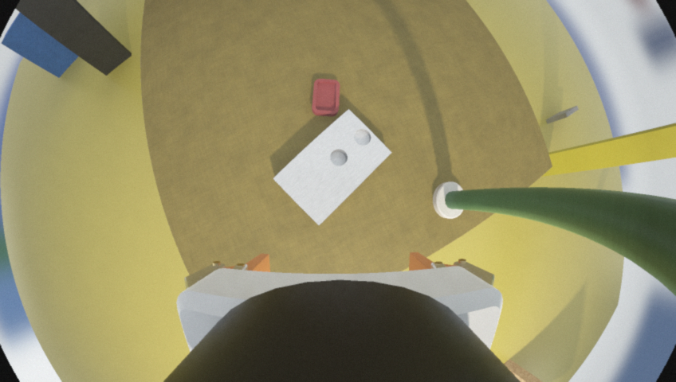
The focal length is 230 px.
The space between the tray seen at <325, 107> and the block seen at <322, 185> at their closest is 1.5 cm.
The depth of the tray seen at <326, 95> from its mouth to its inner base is 0.8 cm.
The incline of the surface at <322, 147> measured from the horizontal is 0 degrees.
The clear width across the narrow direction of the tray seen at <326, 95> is 4.4 cm.
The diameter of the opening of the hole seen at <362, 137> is 3.7 cm.
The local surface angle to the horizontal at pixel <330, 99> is 0 degrees.
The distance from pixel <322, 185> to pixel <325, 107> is 18.2 cm.
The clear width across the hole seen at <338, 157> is 3.6 cm.
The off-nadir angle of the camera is 7 degrees.
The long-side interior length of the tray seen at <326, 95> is 7.5 cm.
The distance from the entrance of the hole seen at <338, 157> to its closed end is 2.5 cm.
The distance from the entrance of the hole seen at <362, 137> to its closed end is 1.3 cm.
